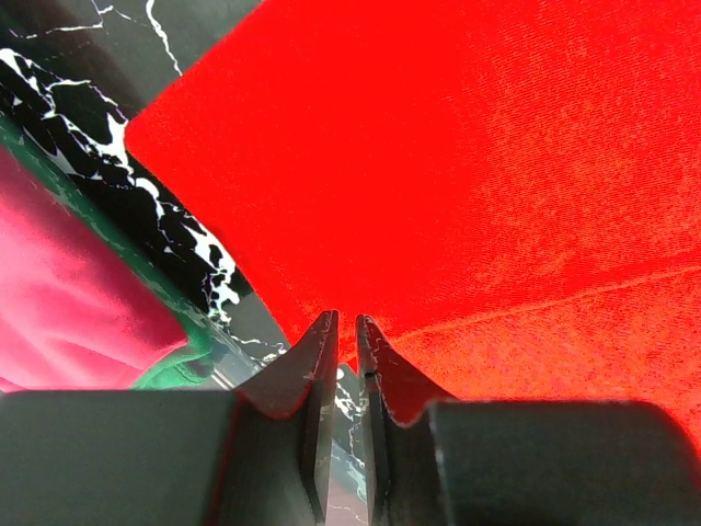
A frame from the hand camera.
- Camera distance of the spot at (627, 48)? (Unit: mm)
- approx. 98 mm
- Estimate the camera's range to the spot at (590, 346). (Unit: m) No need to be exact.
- approx. 0.15 m
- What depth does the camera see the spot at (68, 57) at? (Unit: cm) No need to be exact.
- approx. 14 cm
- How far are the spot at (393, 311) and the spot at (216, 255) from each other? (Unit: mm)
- approx. 75 mm
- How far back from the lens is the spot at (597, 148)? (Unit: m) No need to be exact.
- approx. 0.11 m
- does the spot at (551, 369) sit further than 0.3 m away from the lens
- no
